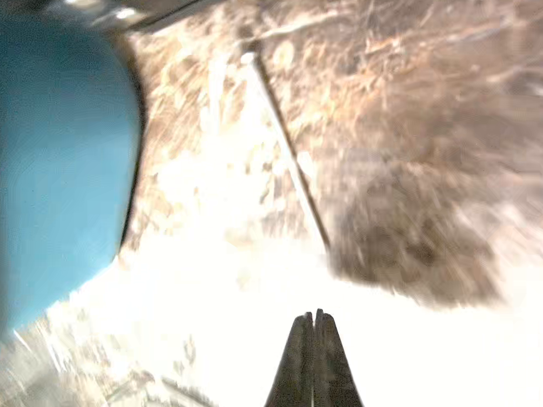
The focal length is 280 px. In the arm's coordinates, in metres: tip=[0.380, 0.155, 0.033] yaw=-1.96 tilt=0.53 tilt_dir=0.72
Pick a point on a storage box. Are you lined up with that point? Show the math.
Storage box: pixel (44, 150)
Going straight down, the gripper lands at: (332, 292)
Error right in the picture: about -0.087 m
Error up in the picture: about 0.053 m
Picture right, in the arm's axes = (cos(yaw), sin(yaw)) = (cos(-1.96), sin(-1.96)) = (-0.379, -0.925)
Picture up, in the arm's axes = (-sin(yaw), cos(yaw)) = (0.925, -0.379)
Move = error right * picture right + error up * picture up = -0.087 * (-0.379, -0.925) + 0.053 * (0.925, -0.379) = (0.082, 0.060) m
Goal = tip + move = (0.380, 0.155) + (0.082, 0.060) = (0.462, 0.215) m
Length of the move = sqrt(0.082^2 + 0.060^2) = 0.102 m
Lined up (within 0.02 m)? 0.102 >= 0.02, so no
